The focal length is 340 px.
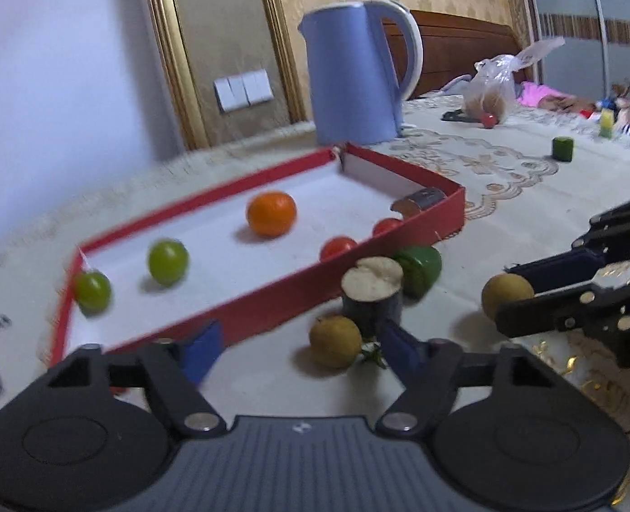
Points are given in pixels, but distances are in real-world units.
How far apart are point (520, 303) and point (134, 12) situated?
109.0cm

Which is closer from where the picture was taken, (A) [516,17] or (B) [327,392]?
(B) [327,392]

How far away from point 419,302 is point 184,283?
0.175 metres

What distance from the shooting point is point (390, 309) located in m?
0.172

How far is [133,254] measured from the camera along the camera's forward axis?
0.306 m

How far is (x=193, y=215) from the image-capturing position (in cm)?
32.9

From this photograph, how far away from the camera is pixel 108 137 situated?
0.786m

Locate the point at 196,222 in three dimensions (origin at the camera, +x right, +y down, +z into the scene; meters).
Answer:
(-0.121, -0.034, 0.331)

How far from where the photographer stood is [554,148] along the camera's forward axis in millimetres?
347

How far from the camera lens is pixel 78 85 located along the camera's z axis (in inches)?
26.44

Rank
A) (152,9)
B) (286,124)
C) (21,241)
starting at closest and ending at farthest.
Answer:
1. (21,241)
2. (152,9)
3. (286,124)

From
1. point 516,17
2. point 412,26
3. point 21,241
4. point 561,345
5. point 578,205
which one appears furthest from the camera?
point 516,17

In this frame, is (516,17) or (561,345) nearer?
(561,345)

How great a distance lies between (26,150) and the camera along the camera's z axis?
63.5cm

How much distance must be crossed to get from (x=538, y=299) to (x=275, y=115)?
3.303 feet

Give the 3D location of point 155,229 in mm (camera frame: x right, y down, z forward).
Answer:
(-161, -26, 314)

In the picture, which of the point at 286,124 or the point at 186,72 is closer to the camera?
the point at 186,72

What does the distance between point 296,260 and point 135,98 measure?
0.860 metres

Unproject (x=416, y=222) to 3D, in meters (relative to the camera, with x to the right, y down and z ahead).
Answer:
(0.068, -0.022, 0.217)

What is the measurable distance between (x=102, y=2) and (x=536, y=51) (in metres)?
1.071

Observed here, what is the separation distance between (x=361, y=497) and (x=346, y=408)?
4.42 inches

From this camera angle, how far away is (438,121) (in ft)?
1.901

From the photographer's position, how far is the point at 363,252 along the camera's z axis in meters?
0.200
